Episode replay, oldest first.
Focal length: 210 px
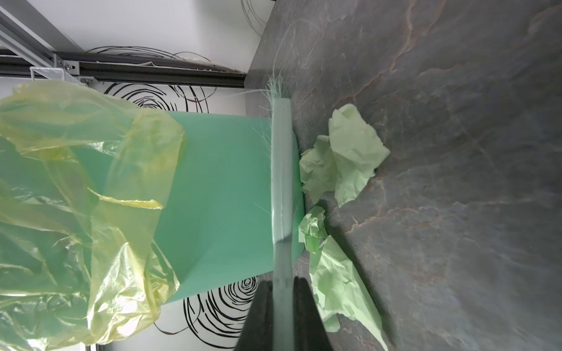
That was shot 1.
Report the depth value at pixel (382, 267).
144 mm

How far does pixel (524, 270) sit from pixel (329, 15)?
196 mm

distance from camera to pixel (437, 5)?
97 mm

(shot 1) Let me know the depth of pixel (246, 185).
216 mm

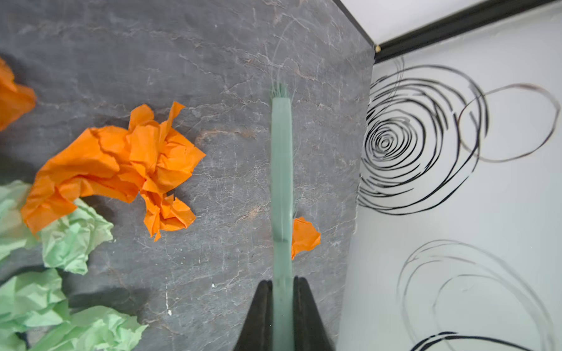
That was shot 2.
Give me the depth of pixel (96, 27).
178 mm

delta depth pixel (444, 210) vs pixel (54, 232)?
222 mm

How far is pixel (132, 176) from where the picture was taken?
190 mm

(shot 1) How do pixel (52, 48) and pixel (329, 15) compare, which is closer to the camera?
pixel (329, 15)

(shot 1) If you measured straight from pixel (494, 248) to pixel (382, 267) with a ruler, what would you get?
68 mm

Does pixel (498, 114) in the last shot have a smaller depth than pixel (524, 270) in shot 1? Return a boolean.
false

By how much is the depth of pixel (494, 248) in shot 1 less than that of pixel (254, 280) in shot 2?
209 mm

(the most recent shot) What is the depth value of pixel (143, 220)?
203 mm

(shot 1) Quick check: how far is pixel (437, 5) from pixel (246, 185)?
182 mm

